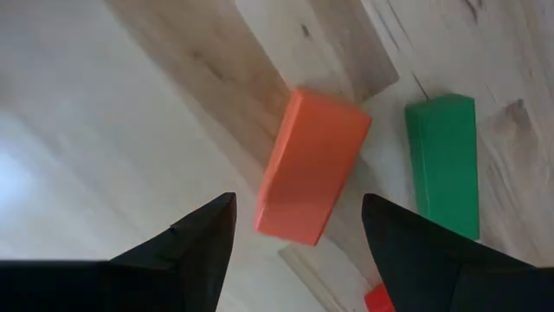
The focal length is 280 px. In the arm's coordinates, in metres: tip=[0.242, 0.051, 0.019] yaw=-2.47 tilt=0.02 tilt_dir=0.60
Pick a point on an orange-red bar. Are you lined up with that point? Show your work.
Orange-red bar: at (312, 165)
Where the gripper would land: (303, 197)
Offset right in the image ~ 0.003 m
Offset up in the image ~ 0.014 m
Image right, in the arm's axes = (cos(yaw), sin(yaw)) = (cos(-2.47), sin(-2.47)) = (-0.783, -0.622)
Image up, in the arm's axes = (-sin(yaw), cos(yaw)) = (0.622, -0.783)
Move = offset right * image right + offset up * image up = 0.003 * (-0.783, -0.622) + 0.014 * (0.622, -0.783) = (0.006, -0.013) m
Goal = tip + move = (0.242, 0.051) + (0.006, -0.013) = (0.248, 0.038) m
Length of the move = sqrt(0.006**2 + (-0.013)**2) = 0.014 m
Lined up (within 0.02 m)? 0.014 < 0.02, so yes
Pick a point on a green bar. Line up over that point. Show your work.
Green bar: at (446, 165)
Where the gripper would land: (303, 197)
Offset right in the image ~ 0.067 m
Offset up in the image ~ 0.008 m
Image right, in the arm's axes = (cos(yaw), sin(yaw)) = (cos(-2.47), sin(-2.47)) = (-0.783, -0.622)
Image up, in the arm's axes = (-sin(yaw), cos(yaw)) = (0.622, -0.783)
Move = offset right * image right + offset up * image up = 0.067 * (-0.783, -0.622) + 0.008 * (0.622, -0.783) = (-0.047, -0.048) m
Goal = tip + move = (0.242, 0.051) + (-0.047, -0.048) = (0.195, 0.003) m
Length of the move = sqrt((-0.047)**2 + (-0.048)**2) = 0.067 m
Already lined up (within 0.02 m)? 0.067 >= 0.02, so no
